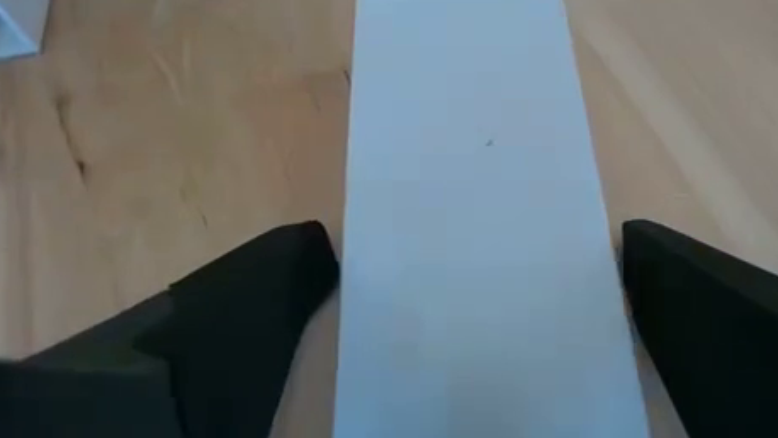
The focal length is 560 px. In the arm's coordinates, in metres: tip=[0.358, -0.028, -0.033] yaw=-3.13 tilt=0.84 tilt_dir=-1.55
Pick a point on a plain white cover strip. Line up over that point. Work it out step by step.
Plain white cover strip: at (490, 377)
Going straight down, the gripper lands at: (471, 255)
Offset right in the picture ≈ 0.001 m
Offset up in the picture ≈ -0.025 m
Picture right, in the arm's axes = (cos(yaw), sin(yaw)) = (cos(-3.13), sin(-3.13)) = (-1.000, -0.012)
Picture up, in the arm's axes = (-sin(yaw), cos(yaw)) = (0.012, -1.000)
Move = offset right * picture right + offset up * picture up = 0.001 * (-1.000, -0.012) + (-0.025) * (0.012, -1.000) = (-0.001, 0.025) m
New position = tip + move = (0.358, -0.028) + (-0.001, 0.025) = (0.357, -0.003) m
Length of the move = sqrt((-0.001)^2 + 0.025^2) = 0.025 m
Already lined up (within 0.02 m)? 0.025 >= 0.02, so no
